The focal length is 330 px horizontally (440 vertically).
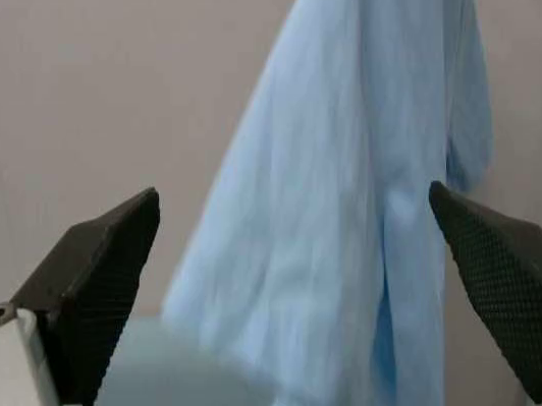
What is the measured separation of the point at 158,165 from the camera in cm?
62.6

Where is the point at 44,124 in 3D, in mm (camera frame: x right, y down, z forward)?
(-429, -112, 614)

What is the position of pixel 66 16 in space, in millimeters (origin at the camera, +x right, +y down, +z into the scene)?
(-369, -252, 585)

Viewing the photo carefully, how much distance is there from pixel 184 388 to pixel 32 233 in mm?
390

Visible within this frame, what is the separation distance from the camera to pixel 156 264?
0.661m

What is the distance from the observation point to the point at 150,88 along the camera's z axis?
0.604 metres

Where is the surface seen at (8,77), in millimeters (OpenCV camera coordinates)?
(-488, -175, 602)

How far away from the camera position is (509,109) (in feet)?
1.971

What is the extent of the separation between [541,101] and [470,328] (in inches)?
13.45

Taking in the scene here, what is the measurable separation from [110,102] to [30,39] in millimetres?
166

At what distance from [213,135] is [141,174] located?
0.151 metres

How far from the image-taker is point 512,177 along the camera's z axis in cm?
62.0

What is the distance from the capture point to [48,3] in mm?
581

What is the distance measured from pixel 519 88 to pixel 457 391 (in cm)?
45.6

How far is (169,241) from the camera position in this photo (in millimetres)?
654

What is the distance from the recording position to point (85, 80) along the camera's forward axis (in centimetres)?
60.2

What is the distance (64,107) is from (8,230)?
0.236 metres

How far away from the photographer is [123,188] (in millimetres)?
631
